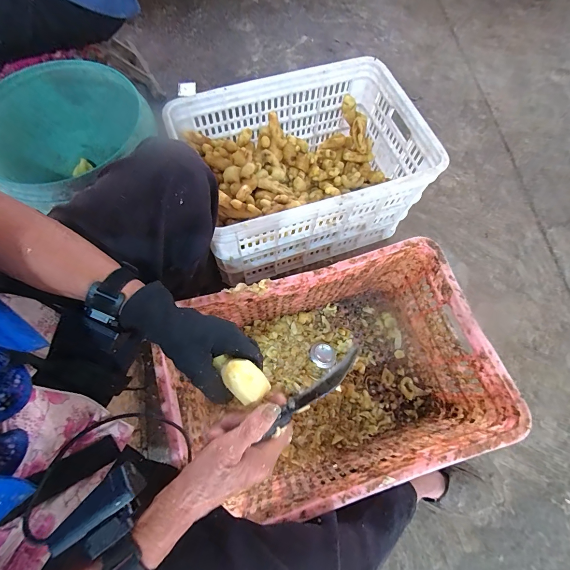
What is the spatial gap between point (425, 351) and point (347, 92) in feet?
2.182

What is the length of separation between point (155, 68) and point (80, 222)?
3.296 ft

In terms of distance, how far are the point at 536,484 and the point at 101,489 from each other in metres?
0.861

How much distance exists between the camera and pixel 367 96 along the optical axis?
76.8 centimetres

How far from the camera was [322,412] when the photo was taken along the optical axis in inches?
25.25

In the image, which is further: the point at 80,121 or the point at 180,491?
the point at 80,121

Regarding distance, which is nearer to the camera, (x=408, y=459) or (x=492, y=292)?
(x=408, y=459)

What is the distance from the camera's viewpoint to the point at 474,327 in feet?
1.673

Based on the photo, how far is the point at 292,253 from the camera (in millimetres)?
732

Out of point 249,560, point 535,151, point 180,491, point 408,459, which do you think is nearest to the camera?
point 180,491

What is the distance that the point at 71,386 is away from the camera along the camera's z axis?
1.166ft

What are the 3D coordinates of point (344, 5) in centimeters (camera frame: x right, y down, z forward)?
(24.4, -114.2, 123.2)

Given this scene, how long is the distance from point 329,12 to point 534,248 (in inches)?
46.97

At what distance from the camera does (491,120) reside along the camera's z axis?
1.014m

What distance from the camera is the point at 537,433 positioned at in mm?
698

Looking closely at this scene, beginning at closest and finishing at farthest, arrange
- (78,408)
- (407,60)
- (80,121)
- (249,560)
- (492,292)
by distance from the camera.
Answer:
(249,560) → (78,408) → (80,121) → (492,292) → (407,60)

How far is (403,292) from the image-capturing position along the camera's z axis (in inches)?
27.17

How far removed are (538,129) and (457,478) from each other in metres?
1.105

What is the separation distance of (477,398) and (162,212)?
607 millimetres

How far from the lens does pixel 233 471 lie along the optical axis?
0.280 m

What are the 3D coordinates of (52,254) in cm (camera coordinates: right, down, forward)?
(-24.6, -3.2, 31.9)

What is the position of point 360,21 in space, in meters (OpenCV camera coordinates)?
(0.294, -1.026, 1.171)

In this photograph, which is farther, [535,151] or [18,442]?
[535,151]
